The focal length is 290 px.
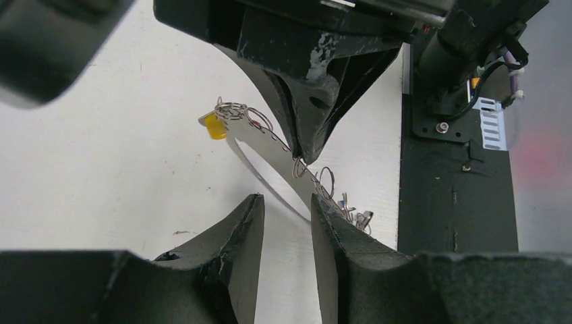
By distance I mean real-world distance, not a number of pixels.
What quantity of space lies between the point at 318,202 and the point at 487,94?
0.360 m

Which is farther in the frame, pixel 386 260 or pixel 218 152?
pixel 218 152

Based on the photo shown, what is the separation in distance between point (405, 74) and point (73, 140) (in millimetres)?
431

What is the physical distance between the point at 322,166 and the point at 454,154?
0.521 ft

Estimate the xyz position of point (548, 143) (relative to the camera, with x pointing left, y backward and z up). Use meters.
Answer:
(-0.311, -0.348, 0.026)

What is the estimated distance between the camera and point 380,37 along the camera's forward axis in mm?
101

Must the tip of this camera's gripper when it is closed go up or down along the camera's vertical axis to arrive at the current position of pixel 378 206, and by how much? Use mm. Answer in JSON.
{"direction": "down", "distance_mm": 28}

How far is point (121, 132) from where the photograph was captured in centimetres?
36.4

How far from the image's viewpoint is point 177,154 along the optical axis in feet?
1.158

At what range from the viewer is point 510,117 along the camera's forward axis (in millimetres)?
360

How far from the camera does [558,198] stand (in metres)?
0.326

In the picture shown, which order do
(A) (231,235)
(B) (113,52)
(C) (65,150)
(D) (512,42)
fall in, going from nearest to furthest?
(A) (231,235) → (D) (512,42) → (C) (65,150) → (B) (113,52)

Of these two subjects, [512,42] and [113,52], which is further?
[113,52]

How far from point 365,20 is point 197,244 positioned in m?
0.080

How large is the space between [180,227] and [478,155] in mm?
354

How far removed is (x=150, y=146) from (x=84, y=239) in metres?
0.126

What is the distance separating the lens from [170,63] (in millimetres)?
396

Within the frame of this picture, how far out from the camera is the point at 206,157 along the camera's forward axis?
0.351 meters

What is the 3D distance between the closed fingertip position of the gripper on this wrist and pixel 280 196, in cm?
18.5

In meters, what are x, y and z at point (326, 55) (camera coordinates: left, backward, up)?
(-0.009, -0.074, 0.028)

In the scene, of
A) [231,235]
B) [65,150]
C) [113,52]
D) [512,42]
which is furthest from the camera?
[113,52]

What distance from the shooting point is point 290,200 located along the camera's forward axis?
1.088ft

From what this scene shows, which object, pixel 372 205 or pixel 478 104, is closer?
pixel 372 205

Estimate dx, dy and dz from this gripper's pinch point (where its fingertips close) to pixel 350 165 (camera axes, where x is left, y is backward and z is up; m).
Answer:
(-0.072, -0.194, 0.017)

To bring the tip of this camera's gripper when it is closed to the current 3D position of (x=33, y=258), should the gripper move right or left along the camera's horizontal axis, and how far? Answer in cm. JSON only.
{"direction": "left", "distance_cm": 2.8}

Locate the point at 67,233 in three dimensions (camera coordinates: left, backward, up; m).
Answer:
(0.250, -0.325, -0.077)

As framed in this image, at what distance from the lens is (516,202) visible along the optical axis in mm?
325
